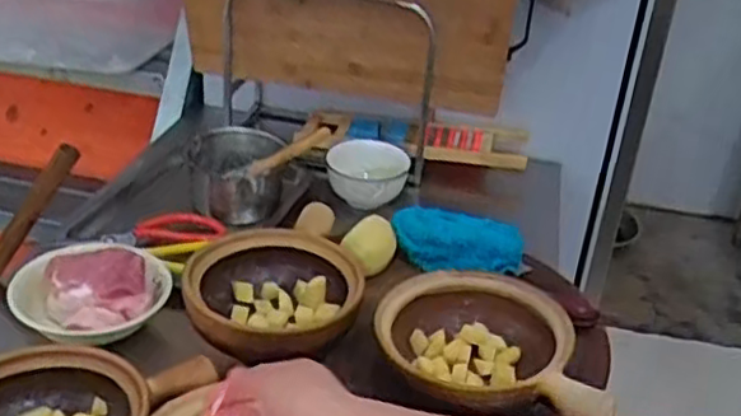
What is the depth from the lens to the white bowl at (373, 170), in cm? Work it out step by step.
Opposite edges: (326, 164), (411, 164)
Physical size across the view ≈ 11.5 cm
Size in the image = 411 - 326 = 85 px
Focal length ≈ 820 px
Distance from the camera = focal length × physical size / size in the image = 820 × 11.5 / 85 = 110.9 cm
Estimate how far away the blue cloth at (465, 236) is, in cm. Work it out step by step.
Opposite edges: (396, 237), (523, 242)
Physical size across the view ≈ 14.4 cm
Size in the image = √((523 - 396)² + (242 - 237)²) = 127 px
Distance from the camera = focal length × physical size / size in the image = 820 × 14.4 / 127 = 93.0 cm
